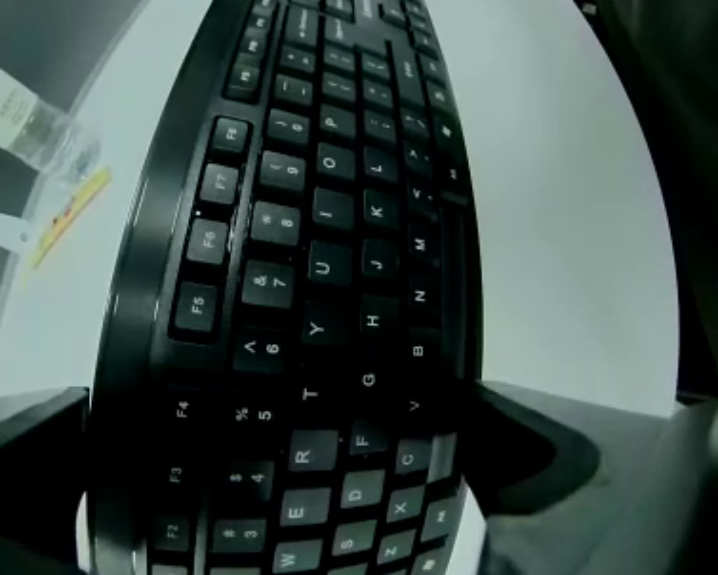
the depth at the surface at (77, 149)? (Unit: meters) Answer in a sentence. The surface at (77, 149) sits 0.176 meters from the camera.
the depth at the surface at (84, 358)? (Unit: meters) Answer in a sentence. The surface at (84, 358) sits 0.165 meters from the camera.
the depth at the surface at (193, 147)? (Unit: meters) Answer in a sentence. The surface at (193, 147) sits 0.085 meters from the camera.
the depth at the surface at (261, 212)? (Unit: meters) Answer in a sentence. The surface at (261, 212) sits 0.095 meters from the camera.
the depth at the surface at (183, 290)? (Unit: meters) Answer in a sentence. The surface at (183, 290) sits 0.084 meters from the camera.
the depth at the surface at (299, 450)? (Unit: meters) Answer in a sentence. The surface at (299, 450) sits 0.099 meters from the camera.
